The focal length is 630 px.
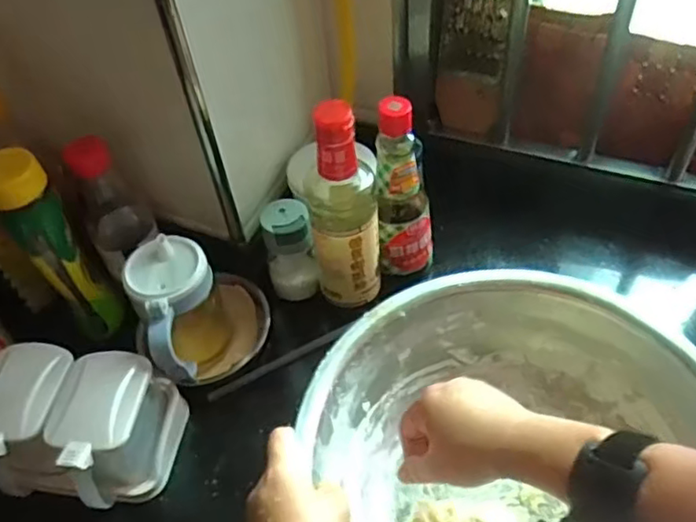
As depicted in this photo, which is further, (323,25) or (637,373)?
(323,25)

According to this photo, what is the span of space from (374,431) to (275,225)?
0.221 meters

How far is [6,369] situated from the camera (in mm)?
554

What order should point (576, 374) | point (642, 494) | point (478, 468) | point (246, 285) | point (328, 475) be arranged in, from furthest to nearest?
point (246, 285) > point (576, 374) > point (328, 475) > point (478, 468) > point (642, 494)

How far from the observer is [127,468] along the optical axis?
0.554m

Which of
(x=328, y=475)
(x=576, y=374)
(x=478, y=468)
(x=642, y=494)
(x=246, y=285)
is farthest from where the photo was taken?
(x=246, y=285)

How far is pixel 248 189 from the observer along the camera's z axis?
66.1 cm

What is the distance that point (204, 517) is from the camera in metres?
0.540

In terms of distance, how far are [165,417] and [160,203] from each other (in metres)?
0.228

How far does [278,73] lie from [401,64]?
0.505 feet

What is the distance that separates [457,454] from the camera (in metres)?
0.414

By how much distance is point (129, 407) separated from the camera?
1.731ft

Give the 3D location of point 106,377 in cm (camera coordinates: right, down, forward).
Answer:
(-21.3, 10.3, 55.3)

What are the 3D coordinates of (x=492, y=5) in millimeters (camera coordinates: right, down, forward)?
(153, -271, 664)

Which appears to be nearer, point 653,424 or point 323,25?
point 653,424

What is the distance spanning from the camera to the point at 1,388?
541 millimetres

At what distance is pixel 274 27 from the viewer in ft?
2.076

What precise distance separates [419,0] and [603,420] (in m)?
0.458

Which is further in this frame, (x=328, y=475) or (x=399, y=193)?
(x=399, y=193)

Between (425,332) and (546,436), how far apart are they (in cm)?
22.2

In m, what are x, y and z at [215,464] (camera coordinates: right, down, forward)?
(-0.125, 0.191, 0.589)

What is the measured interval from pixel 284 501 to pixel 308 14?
1.641ft

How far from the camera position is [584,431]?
368mm
